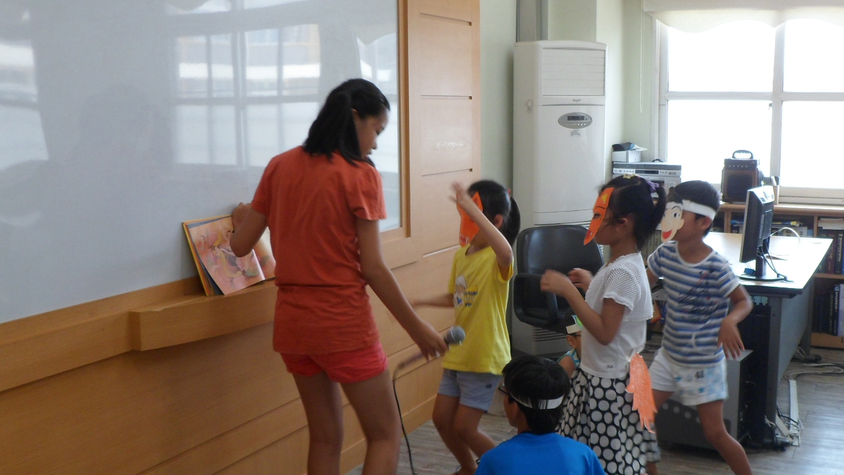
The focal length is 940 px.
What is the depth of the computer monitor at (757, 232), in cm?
387.3
